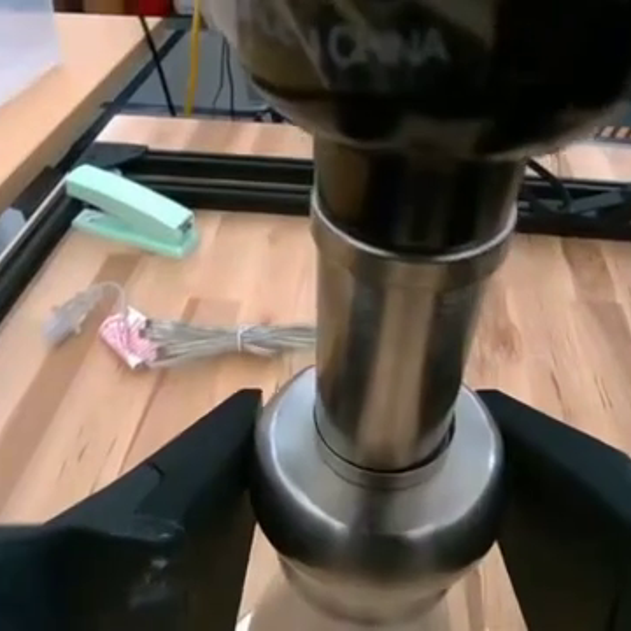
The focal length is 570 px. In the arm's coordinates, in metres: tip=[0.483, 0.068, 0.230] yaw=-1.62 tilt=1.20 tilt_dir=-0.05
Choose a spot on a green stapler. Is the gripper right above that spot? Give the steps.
Green stapler: at (130, 211)
Where the gripper would land: below the picture
Gap right in the picture ≈ -0.158 m
Gap up in the picture ≈ 0.309 m
Picture right, in the arm's axes = (cos(yaw), sin(yaw)) = (cos(-1.62), sin(-1.62)) = (-0.049, -0.999)
Picture up, in the arm's axes = (-sin(yaw), cos(yaw)) = (0.999, -0.049)
Move = gap right × picture right + gap up × picture up = -0.158 × (-0.049, -0.999) + 0.309 × (0.999, -0.049) = (0.316, 0.143) m
New position = tip + move = (0.483, 0.068) + (0.316, 0.143) = (0.799, 0.211) m
Distance to move = √(0.316² + 0.143²) = 0.347 m
Lined up (within 0.02 m)? 0.347 ≥ 0.02, so no
